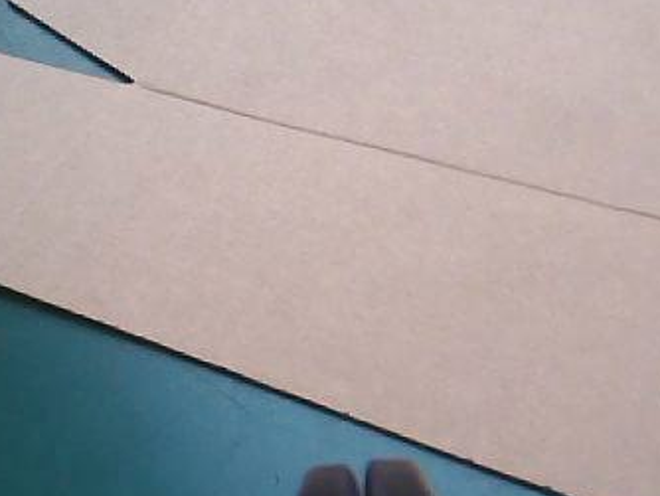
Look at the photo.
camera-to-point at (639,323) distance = 23.5cm
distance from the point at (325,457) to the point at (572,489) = 5.7cm
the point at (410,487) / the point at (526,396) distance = 12.6cm
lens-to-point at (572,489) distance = 21.3cm
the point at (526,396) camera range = 22.7cm
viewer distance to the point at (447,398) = 22.9cm
